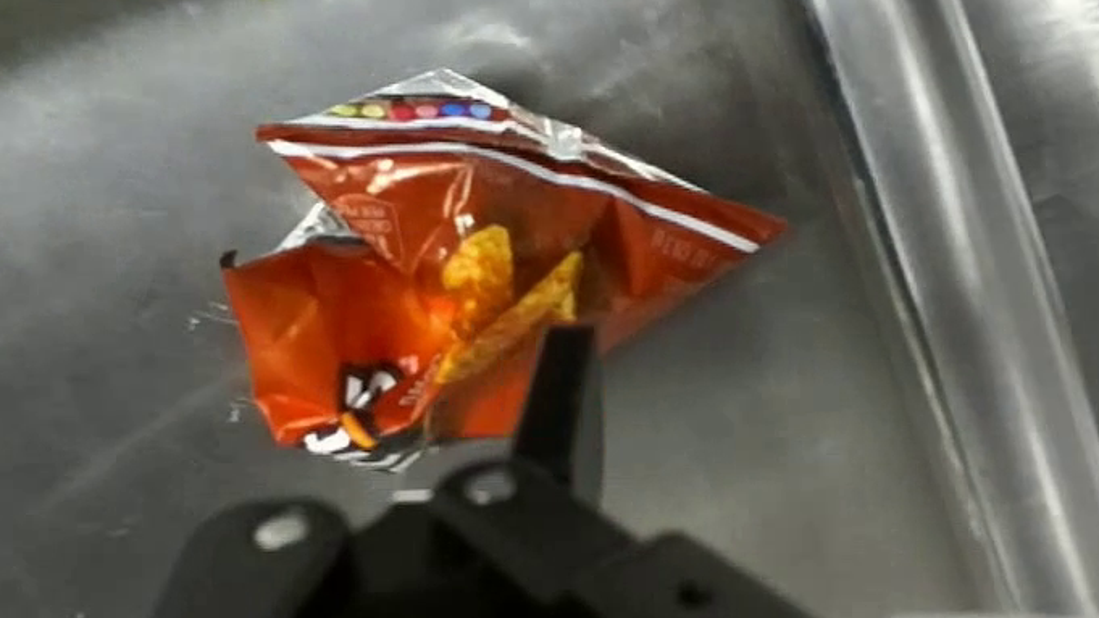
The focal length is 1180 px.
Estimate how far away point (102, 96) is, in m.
0.34
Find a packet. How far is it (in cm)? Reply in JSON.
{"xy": [494, 229], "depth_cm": 28.9}
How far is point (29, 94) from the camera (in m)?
0.34
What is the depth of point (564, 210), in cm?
29.0
